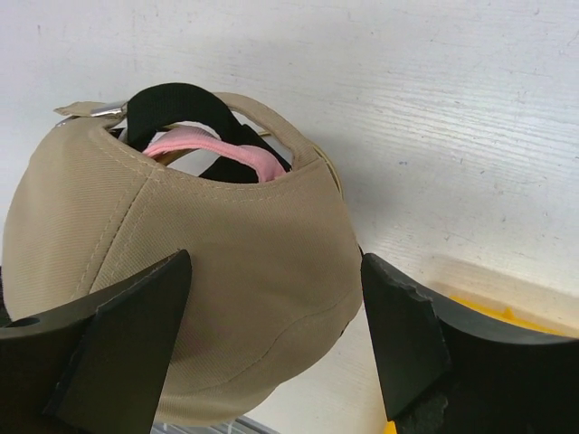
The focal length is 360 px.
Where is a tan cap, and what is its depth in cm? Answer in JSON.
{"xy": [99, 212], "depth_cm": 13.3}
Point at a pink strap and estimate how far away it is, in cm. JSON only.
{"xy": [184, 137], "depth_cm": 13.9}
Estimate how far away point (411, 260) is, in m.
0.33
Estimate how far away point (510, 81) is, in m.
0.28
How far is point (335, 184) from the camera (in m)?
0.18
